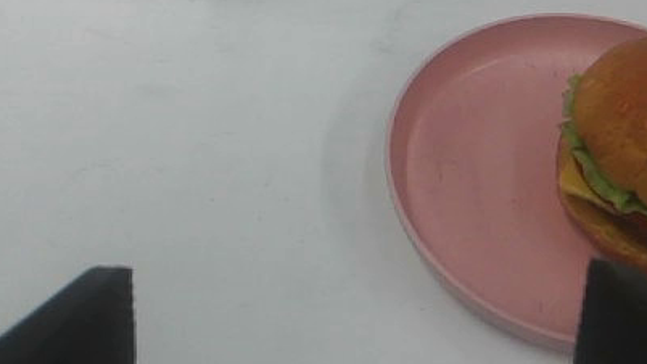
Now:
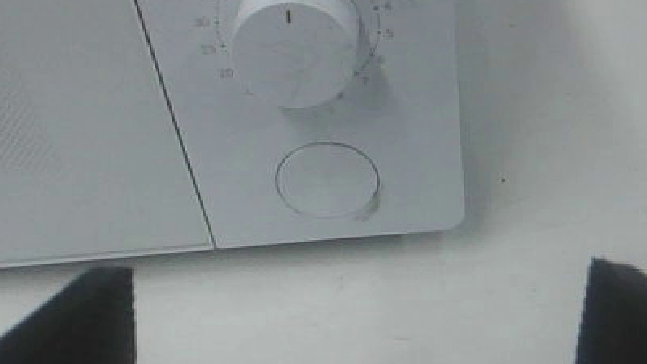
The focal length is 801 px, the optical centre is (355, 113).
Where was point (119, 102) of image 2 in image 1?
out of view
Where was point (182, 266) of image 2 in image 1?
out of view
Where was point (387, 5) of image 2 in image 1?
out of view
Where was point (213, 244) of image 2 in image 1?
out of view
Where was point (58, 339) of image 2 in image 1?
on the gripper
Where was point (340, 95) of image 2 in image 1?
out of view
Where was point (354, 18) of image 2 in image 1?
out of view
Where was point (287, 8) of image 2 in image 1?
out of view
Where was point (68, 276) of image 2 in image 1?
out of view
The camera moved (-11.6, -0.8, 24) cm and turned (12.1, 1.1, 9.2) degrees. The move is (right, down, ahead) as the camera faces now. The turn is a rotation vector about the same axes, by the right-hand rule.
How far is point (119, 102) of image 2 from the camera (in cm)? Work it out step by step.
In image 1: out of view, so can't triangulate
Depth ≈ 25.8 cm
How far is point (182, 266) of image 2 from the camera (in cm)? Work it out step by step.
In image 1: out of view, so can't triangulate
Depth ≈ 31.5 cm
